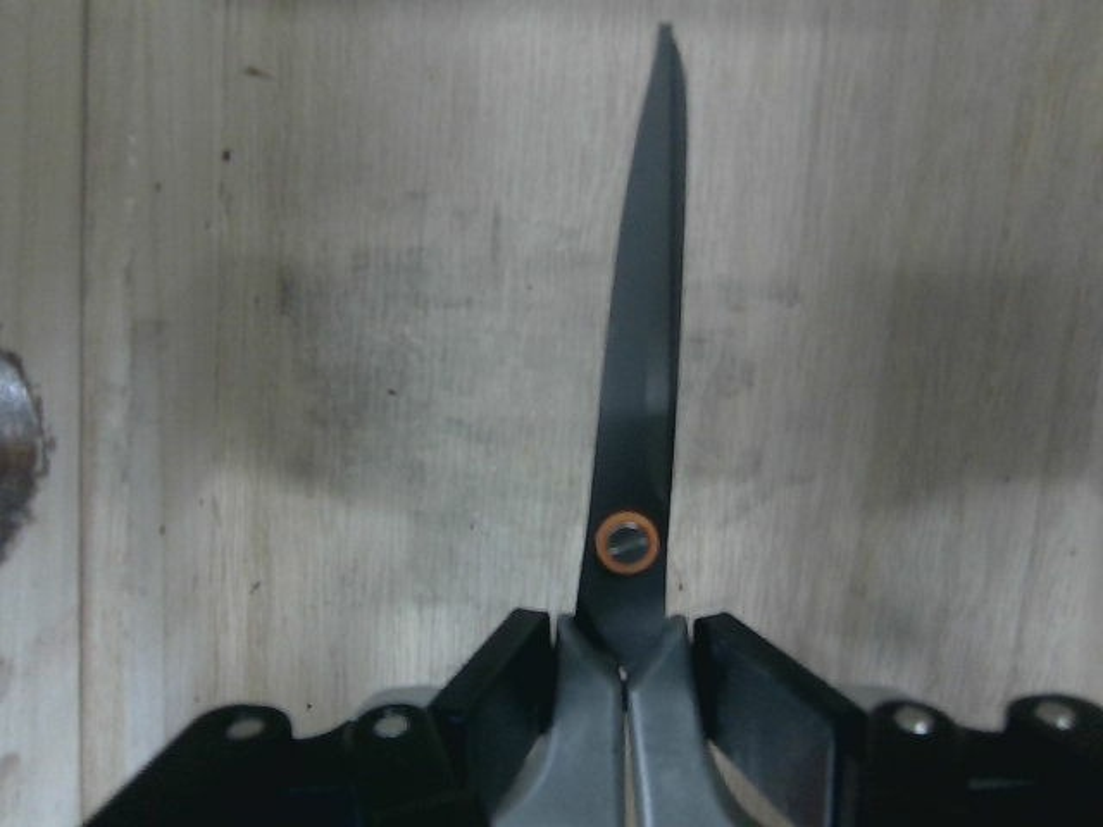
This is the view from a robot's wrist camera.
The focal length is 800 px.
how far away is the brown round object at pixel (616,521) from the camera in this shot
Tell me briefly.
It's 13.3 cm away.
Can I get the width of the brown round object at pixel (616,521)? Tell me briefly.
I'd say 1.1 cm.
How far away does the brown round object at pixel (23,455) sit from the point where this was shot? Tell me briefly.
Estimated at 13.7 cm.
